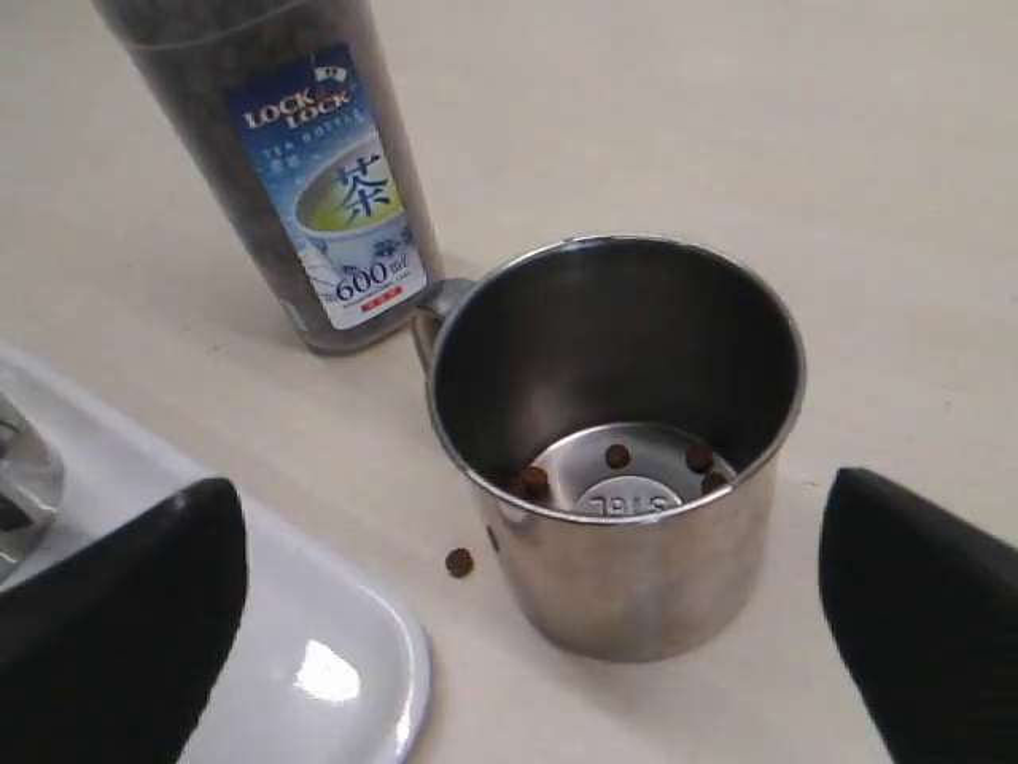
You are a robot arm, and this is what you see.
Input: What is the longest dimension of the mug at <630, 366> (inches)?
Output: About 4.2 in
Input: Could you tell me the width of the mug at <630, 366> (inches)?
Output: About 2.7 in
